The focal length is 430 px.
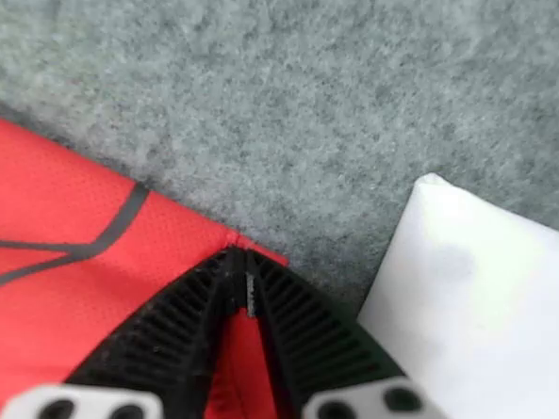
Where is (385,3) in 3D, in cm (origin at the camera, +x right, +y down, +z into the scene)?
(2.5, -4.8, 10.1)

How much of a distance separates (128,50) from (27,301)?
7.0 centimetres

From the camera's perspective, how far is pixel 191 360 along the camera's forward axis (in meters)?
0.09

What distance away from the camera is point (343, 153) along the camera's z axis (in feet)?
0.37

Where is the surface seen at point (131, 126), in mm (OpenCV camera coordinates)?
(-38, -21, 109)

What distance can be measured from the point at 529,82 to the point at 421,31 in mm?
31

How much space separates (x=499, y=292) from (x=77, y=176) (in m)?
0.11

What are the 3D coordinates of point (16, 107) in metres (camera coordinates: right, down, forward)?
(-0.066, -0.026, 0.106)

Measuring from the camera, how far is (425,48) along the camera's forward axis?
10.5cm

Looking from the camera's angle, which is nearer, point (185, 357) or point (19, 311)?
point (185, 357)

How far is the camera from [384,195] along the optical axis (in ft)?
0.39

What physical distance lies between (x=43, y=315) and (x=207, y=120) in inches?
2.67

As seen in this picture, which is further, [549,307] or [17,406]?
[549,307]

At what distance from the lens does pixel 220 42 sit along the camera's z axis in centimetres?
10.2

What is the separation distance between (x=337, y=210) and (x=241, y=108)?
0.125 ft

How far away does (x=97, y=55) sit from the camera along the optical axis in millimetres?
102

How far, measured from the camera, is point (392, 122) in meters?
0.11

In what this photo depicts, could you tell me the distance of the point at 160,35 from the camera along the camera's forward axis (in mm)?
101

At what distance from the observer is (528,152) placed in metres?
0.12
